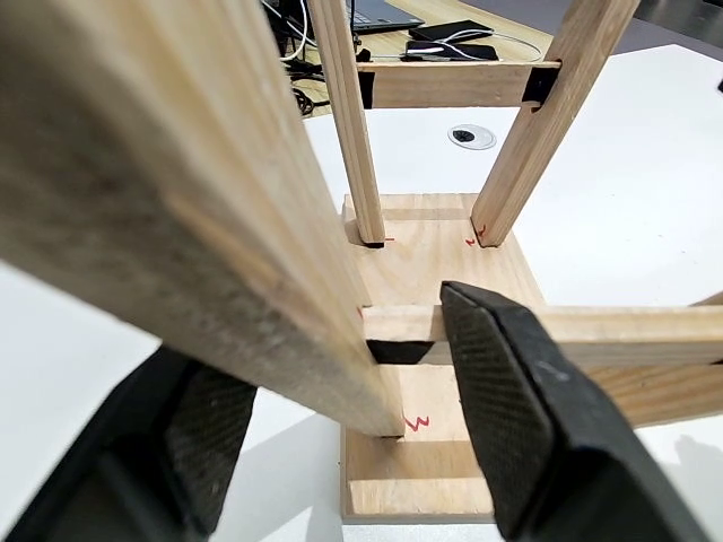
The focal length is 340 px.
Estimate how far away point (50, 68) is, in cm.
2.9
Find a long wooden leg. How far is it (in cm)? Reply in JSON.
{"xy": [332, 33], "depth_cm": 15.9}
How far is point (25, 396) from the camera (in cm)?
20.4
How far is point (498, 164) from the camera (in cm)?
23.6
